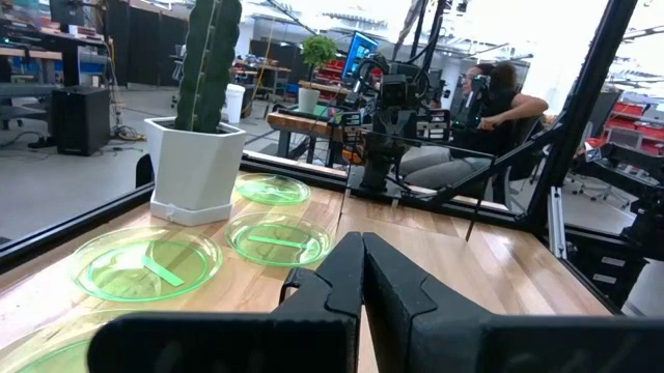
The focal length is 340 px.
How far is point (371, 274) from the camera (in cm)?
8.4
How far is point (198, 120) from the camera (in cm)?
48.9
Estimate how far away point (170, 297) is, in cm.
35.3
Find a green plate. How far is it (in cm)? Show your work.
Pixel: (275, 238)
Edge pixels: (226, 237), (331, 242)
Span in the image = sqrt((331 - 226)**2 + (242 - 237)**2) = 105 px
Physical span ~ 16.1 cm
Distance from the camera = focal length * physical span / span in the image = 340 * 16.1 / 105 = 52.1 cm
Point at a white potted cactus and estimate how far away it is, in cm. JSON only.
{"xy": [194, 144], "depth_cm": 46.5}
